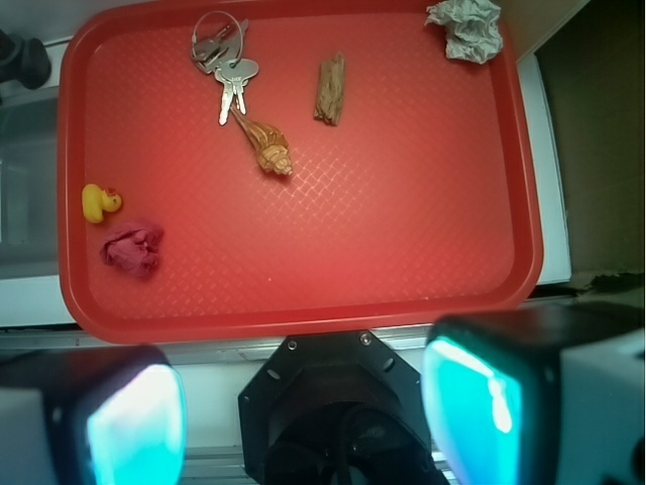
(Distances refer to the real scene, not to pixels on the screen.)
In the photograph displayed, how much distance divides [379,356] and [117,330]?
212mm

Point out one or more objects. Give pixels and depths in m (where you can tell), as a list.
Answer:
- ring (225, 56)
- crumpled white paper (466, 28): 0.268 m
- dark red crumpled wad (132, 249): 0.270 m
- yellow duck (99, 202): 0.268 m
- red tray (404, 253): 0.280 m
- spiral seashell (270, 148): 0.270 m

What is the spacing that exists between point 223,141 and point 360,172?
0.12 metres

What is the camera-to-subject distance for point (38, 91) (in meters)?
0.29

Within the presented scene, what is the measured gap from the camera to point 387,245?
280mm

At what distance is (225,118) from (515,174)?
0.832 ft

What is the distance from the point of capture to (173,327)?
269 millimetres

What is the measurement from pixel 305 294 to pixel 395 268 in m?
0.08

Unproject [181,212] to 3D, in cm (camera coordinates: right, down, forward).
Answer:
(-10.7, -3.0, 28.2)

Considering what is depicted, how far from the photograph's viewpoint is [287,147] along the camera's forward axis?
278 mm

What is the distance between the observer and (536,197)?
0.27 metres

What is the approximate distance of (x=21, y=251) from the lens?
294 mm

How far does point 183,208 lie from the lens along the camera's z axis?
0.28m

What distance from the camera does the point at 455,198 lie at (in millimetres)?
283

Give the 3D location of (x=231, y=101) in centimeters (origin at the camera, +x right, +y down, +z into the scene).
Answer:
(-6.5, -12.6, 28.5)
